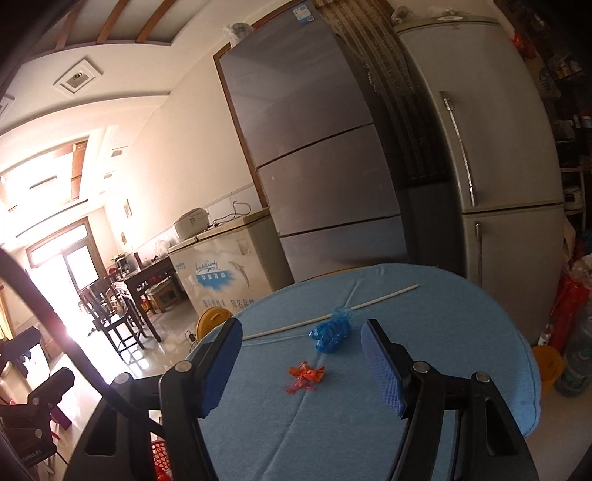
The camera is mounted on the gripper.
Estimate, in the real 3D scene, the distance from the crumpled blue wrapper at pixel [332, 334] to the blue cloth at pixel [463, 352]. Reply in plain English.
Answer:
I'd say 290 millimeters.
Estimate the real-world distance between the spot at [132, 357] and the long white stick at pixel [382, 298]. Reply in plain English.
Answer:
2690 millimeters
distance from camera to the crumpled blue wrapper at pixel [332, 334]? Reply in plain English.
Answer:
Roughly 487 millimeters from the viewpoint.
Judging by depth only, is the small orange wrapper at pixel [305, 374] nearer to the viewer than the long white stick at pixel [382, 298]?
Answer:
Yes
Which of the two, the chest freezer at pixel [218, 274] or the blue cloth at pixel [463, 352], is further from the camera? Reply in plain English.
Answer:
The chest freezer is more distant.
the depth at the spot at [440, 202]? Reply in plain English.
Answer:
1213 millimeters or so.
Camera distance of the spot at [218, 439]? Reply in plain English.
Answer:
About 311 millimeters.
